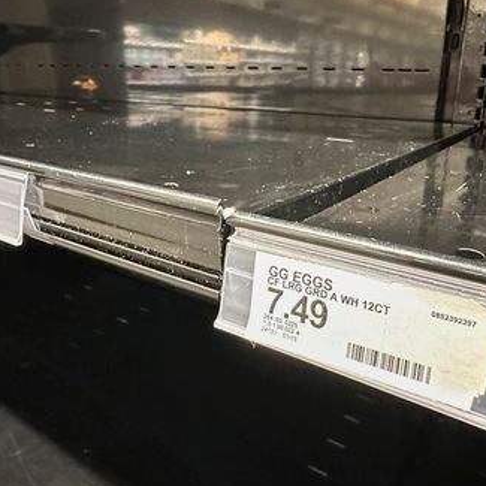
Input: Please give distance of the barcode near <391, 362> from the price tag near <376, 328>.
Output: 10 millimeters
